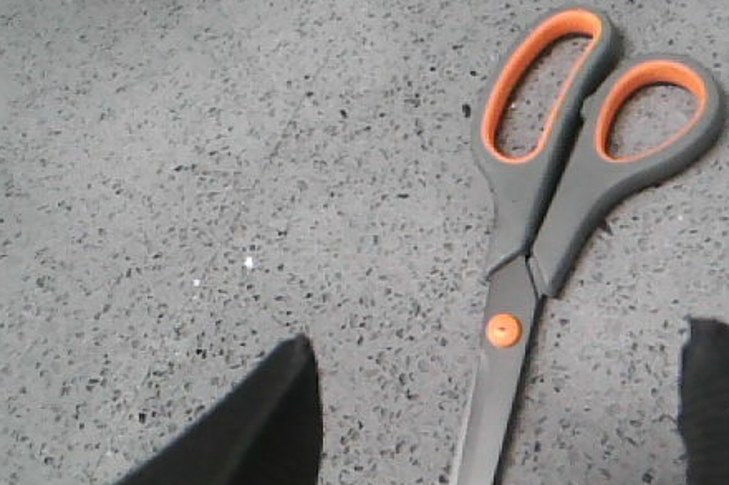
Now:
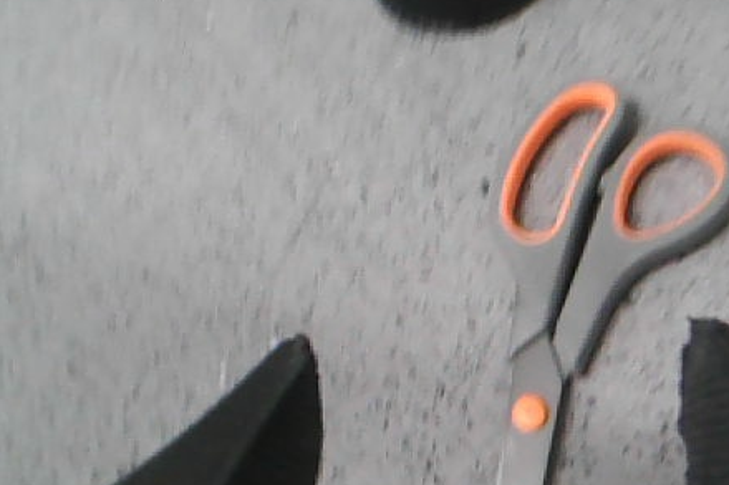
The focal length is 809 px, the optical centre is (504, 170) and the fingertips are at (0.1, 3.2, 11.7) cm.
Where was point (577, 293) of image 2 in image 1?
[554, 217]
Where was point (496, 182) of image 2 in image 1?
[478, 105]
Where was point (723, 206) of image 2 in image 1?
[702, 134]
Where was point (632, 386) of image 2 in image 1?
[604, 307]
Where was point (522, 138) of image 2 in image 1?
[507, 61]
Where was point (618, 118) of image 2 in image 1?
[604, 44]
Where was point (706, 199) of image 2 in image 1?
[686, 127]
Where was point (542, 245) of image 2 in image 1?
[522, 168]
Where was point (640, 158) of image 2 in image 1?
[624, 84]
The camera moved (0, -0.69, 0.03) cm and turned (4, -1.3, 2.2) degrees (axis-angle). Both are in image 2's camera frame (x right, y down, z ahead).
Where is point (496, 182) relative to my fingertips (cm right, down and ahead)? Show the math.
In image 1: (478, 105)
Lens distortion: small
Without the rotation = (478, 105) rotated by (-4, 1.3, -2.2) degrees = (495, 162)
Disparity in y = 162 - 182 = -20 px
Pixels from centre = 162 - 170 = -8 px
Depth = (focal length * move down - pixels from centre * move ahead) / disparity = (809 * (-0.69) - (-8) * 0.03) / (-20) = (-558.21 - (-0.24)) / (-20) = -557.97 / (-20) = 27.9 cm
Right of the camera = (x - centre x) * depth / focal length = (496 - 504) * 27.9 / 809 = -0.3 cm
Down from the camera = (y - centre y) * depth / focal length = (182 - 170) * 27.9 / 809 = 0.4 cm
Offset = (right, down, depth) - fingertips = (-0.3, 0.4, 27.9) - (0.1, 3.2, 11.7) = (-0.4, -2.8, 16.2) cm
Between the fingers? no
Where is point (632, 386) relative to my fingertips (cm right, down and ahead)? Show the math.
In image 1: (604, 307)
Lens distortion: small
Without the rotation = (604, 307) rotated by (-4, 1.3, -2.2) degrees = (631, 362)
Disparity in y = 362 - 386 = -24 px
Pixels from centre = 362 - 170 = 192 px
Depth = (focal length * move down - pixels from centre * move ahead) / disparity = (809 * (-0.69) - 192 * 0.03) / (-24) = (-558.21 - 5.76) / (-24) = -563.97 / (-24) = 23.5 cm
Right of the camera = (x - centre x) * depth / focal length = (632 - 504) * 23.5 / 809 = 3.7 cm
Down from the camera = (y - centre y) * depth / focal length = (386 - 170) * 23.5 / 809 = 6.3 cm
Offset = (right, down, depth) - fingertips = (3.7, 6.3, 23.5) - (0.1, 3.2, 11.7) = (3.6, 3.1, 11.8) cm
Between the fingers? no
